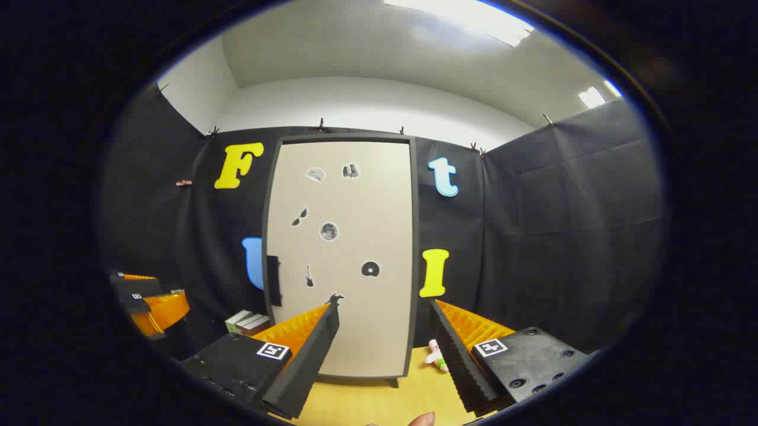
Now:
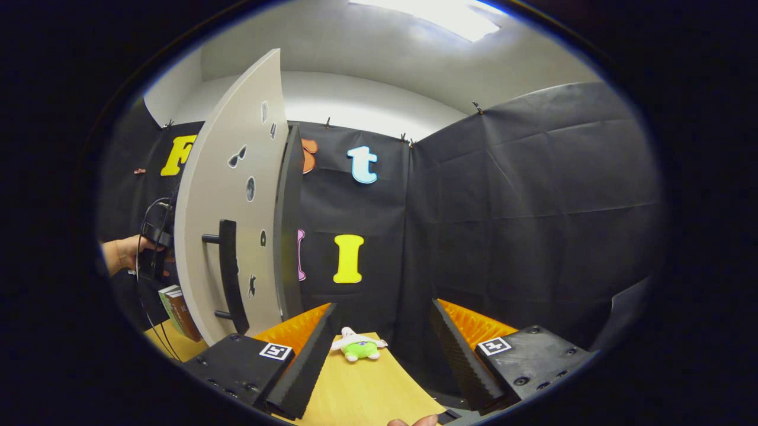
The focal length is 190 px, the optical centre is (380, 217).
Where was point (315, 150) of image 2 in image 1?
hidden
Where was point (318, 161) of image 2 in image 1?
hidden
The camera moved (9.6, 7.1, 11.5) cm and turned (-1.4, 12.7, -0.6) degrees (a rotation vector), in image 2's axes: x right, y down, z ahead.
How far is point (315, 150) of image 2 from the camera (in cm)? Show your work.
Match in image 1: hidden, so can't triangulate
Estimated depth ≈ 100.9 cm
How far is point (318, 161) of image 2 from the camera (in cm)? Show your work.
Match in image 1: hidden, so can't triangulate
Estimated depth ≈ 101.7 cm
